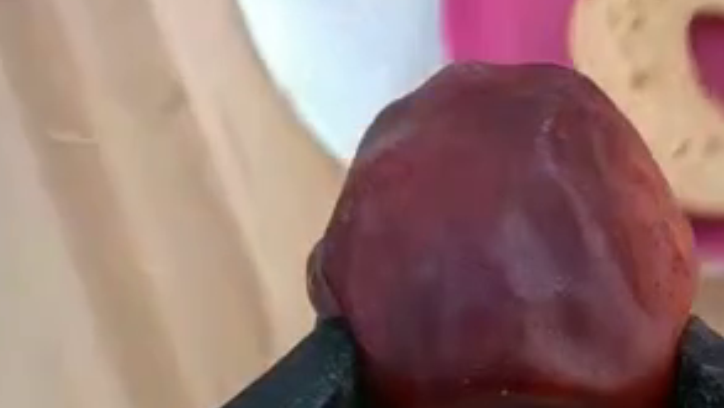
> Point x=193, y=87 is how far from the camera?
14.0 in
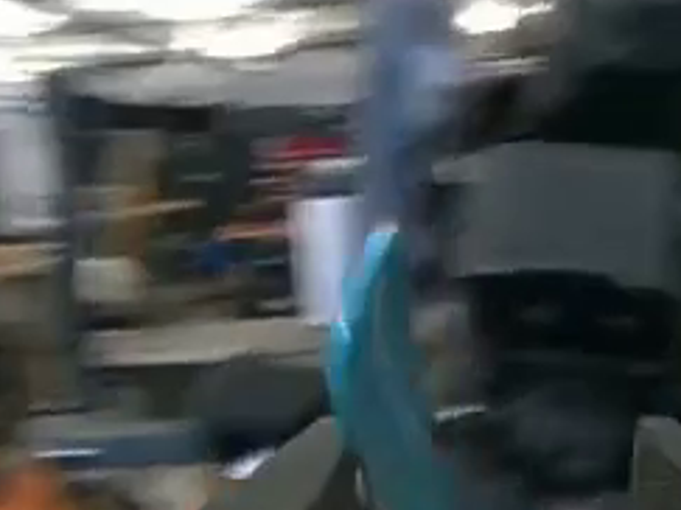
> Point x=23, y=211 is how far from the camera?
186.6 in
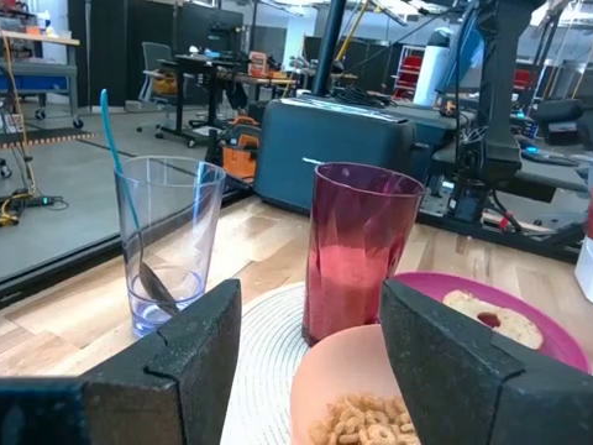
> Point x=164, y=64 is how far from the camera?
169.5 in
